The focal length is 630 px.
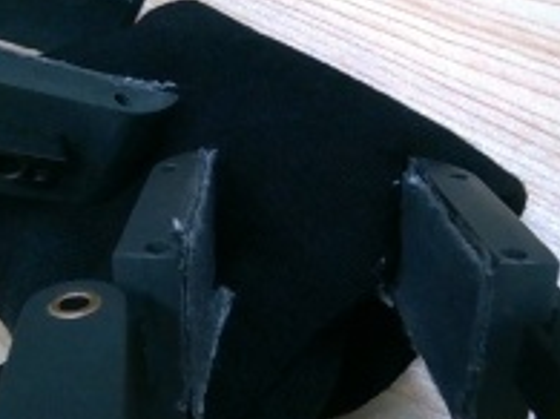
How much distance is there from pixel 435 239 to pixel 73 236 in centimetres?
5.5

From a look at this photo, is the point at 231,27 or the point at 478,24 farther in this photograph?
the point at 478,24

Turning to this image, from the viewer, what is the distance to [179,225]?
0.076m

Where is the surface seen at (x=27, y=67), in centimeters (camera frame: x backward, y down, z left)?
(-8.3, -1.9, 3.4)

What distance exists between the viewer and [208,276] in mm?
88

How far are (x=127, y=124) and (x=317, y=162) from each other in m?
0.030

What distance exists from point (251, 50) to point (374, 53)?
0.165 ft

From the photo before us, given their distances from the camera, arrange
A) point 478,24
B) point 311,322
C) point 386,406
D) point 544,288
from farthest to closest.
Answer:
1. point 478,24
2. point 386,406
3. point 311,322
4. point 544,288

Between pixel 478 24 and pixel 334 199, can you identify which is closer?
pixel 334 199

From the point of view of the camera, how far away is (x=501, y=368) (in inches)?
2.93

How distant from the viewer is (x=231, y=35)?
0.115 meters

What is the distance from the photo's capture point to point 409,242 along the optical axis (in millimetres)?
94

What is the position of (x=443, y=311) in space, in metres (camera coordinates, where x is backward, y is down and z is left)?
(-0.081, 0.013, -0.021)

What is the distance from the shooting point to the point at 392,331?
101 millimetres

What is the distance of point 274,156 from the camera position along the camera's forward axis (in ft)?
0.331

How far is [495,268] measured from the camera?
0.227 ft

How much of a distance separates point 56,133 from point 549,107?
10.9 cm

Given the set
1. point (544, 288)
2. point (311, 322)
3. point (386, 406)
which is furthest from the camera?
point (386, 406)

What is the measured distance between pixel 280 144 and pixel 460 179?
0.095 feet

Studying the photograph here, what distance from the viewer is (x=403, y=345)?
0.331 ft

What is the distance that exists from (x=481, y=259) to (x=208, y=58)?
0.063m

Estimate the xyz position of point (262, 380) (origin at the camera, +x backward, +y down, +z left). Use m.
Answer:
(-0.088, 0.024, 0.002)

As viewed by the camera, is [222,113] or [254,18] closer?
[222,113]
